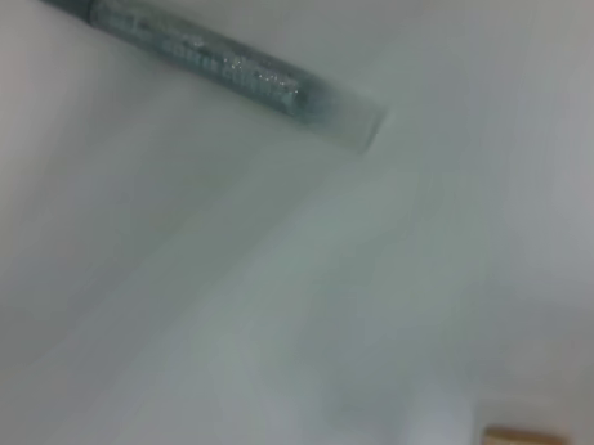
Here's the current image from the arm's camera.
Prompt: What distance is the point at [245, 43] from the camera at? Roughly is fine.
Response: 0.24m

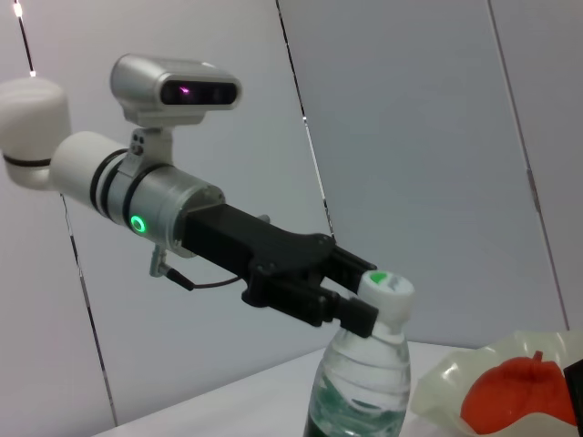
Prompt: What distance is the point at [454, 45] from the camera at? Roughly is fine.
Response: 0.64m

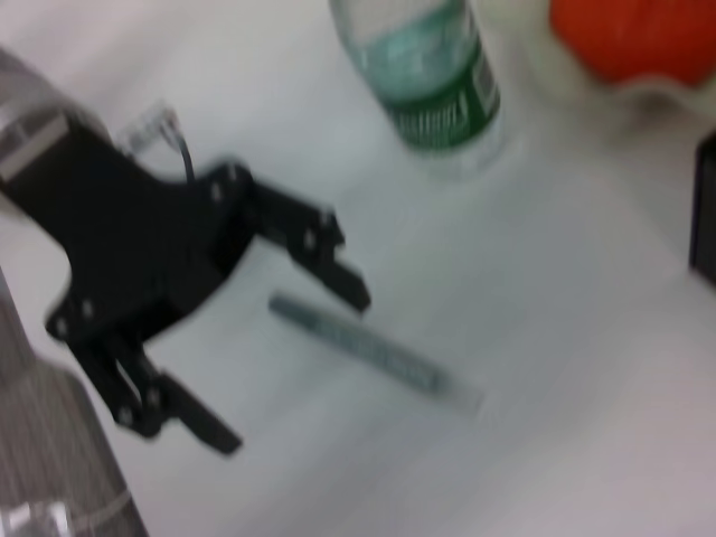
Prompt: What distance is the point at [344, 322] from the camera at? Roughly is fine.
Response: 0.35m

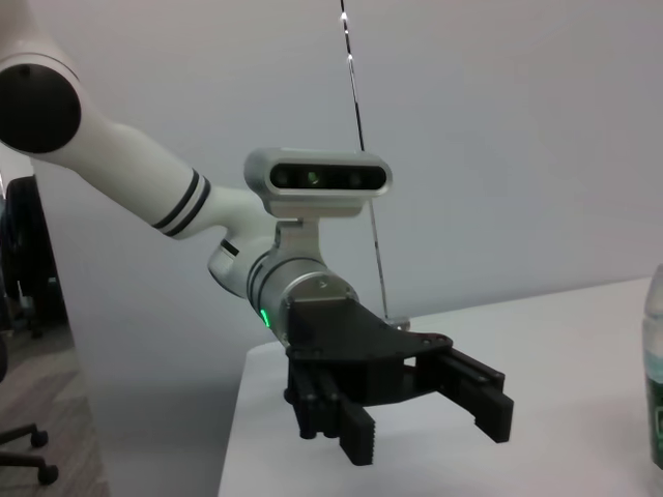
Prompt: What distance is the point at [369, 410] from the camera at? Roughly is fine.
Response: 0.55m

